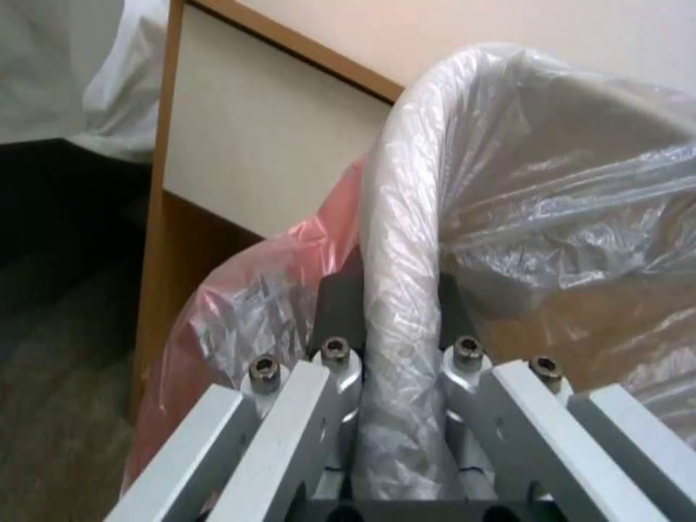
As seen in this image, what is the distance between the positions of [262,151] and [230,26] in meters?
0.087

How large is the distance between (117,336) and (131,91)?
296 mm

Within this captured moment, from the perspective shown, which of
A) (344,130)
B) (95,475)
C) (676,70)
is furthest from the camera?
(676,70)

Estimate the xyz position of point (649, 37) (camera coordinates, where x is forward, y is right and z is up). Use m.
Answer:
(0.564, 0.485, 0.270)

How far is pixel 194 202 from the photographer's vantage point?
1.224 feet

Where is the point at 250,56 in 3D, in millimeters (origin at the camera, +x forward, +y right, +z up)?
(322, -89, 140)

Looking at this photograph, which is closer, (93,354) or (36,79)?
(36,79)

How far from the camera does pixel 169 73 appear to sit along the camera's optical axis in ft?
1.104

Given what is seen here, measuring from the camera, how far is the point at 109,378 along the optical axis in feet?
1.609

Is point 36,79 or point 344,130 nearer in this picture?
point 36,79

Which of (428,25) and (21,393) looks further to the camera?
(428,25)

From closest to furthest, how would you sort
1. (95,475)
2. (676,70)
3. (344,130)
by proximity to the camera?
(344,130)
(95,475)
(676,70)

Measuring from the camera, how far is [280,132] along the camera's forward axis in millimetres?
339

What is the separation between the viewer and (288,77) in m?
0.324

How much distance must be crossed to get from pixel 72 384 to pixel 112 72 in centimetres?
31.4

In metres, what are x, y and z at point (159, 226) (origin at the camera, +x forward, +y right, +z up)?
(0.383, -0.205, 0.028)

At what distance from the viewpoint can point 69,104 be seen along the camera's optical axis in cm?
23.8

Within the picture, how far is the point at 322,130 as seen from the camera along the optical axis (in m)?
0.334

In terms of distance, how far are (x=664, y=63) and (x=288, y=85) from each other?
63.1 centimetres

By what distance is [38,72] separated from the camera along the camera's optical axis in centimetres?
21.3

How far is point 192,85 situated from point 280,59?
9.0 centimetres

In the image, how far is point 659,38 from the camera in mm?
563

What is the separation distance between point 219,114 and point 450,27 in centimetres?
42.9
